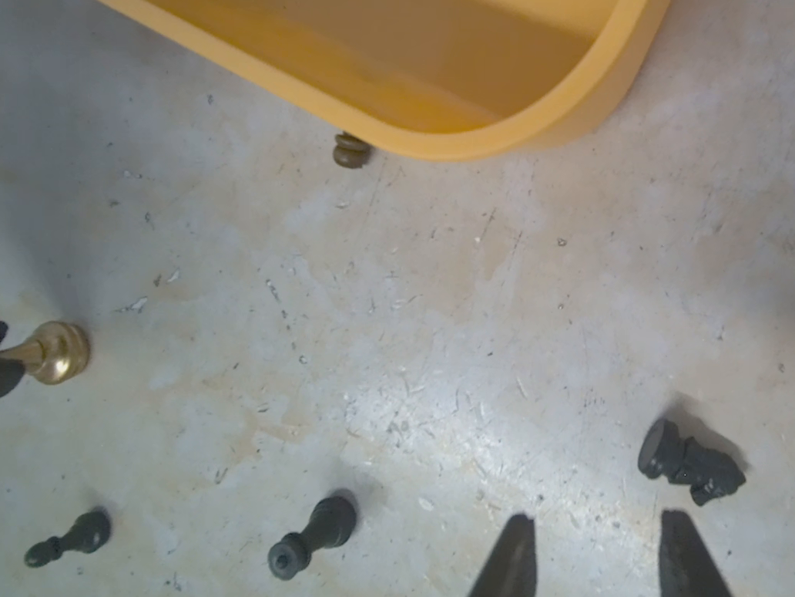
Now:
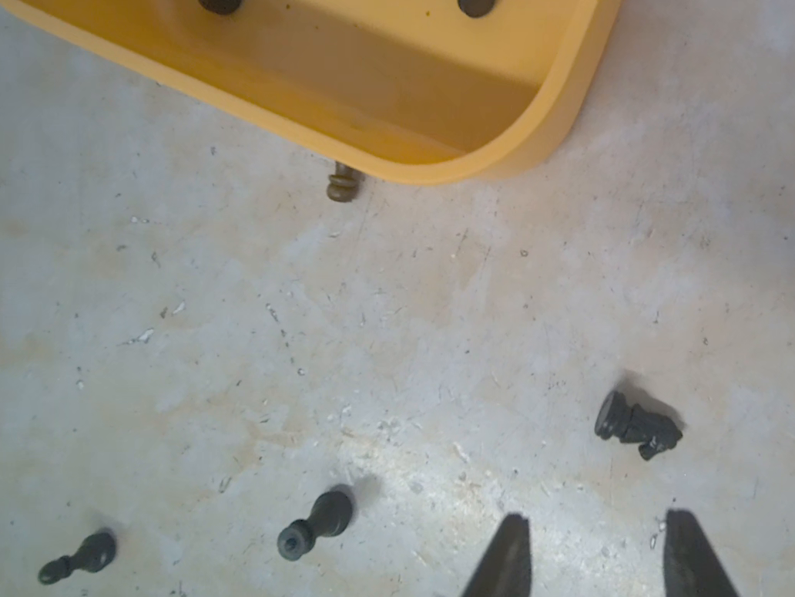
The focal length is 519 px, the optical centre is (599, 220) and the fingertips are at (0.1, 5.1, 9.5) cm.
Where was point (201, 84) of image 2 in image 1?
[187, 26]
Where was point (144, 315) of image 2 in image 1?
[137, 281]
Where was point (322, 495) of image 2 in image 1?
[323, 499]
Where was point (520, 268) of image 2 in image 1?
[556, 259]
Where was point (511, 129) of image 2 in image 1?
[554, 94]
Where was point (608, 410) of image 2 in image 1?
[658, 444]
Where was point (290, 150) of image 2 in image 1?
[292, 105]
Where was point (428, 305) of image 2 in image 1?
[447, 296]
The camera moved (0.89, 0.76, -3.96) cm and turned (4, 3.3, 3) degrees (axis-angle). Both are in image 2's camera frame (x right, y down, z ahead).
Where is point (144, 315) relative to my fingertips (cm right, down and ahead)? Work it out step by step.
Same point in image 1: (137, 281)
Lens distortion: small
Corrected for the turn = (137, 281) rotated by (-4, -3.3, -3) degrees = (79, 349)
Disparity in x = 79 - 144 = -65 px
Pixels from centre = 79 - 599 = -520 px
Depth = (focal length * move right - pixels from centre * move ahead) / disparity = (519 * 0.89 - (-520) * (-3.96)) / (-65) = (461.91 - 2059.2) / (-65) = -1597.29 / (-65) = 24.6 cm
Right of the camera ≈ -21.7 cm
Down from the camera ≈ 4.1 cm
Offset = (right, down, depth) - fingertips = (-21.7, 4.1, 24.6) - (0.1, 5.1, 9.5) = (-21.8, -1.0, 15.1) cm
Between the fingers? no
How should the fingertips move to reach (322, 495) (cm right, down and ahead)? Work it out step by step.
Same point in image 1: (323, 499)
Lens distortion: small
Corrected for the turn = (323, 499) rotated by (-4, -3.3, -3) degrees = (288, 574)
Disparity in y = 574 - 495 = 79 px
Pixels from centre = 574 - 220 = 354 px
Depth = (focal length * move down - pixels from centre * move ahead) / disparity = (519 * 0.76 - 354 * (-3.96)) / 79 = (394.44 - (-1401.84)) / 79 = 1796.28 / 79 = 22.7 cm
Right of the camera ≈ -12.2 cm
Down from the camera ≈ 11.2 cm
Offset = (right, down, depth) - fingertips = (-12.2, 11.2, 22.7) - (0.1, 5.1, 9.5) = (-12.3, 6.1, 13.2) cm
Between the fingers? no
